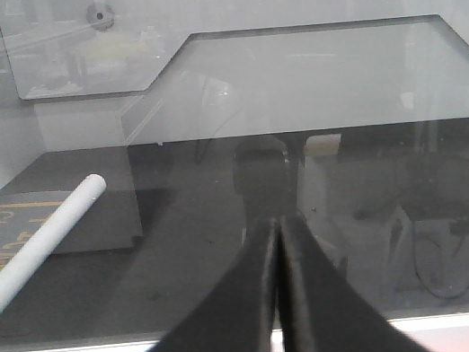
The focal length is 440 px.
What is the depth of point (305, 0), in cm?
87.5
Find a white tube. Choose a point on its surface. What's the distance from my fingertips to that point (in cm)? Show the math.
Where the fingertips would meet: pixel (278, 246), depth ≈ 12.0 cm
White tube: pixel (16, 272), depth ≈ 52.0 cm
Forward = object depth − fingertip depth = 52.0 − 12.0 = 40.0 cm
Right of the fingertips ≈ -30.8 cm
Down from the fingertips ≈ 12.9 cm
Total distance = √(forward² + right² + down²) = √(40.0² + (-30.8)² + 12.9²) = 52.1 cm
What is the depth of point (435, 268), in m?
0.519
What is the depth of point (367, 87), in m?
0.957
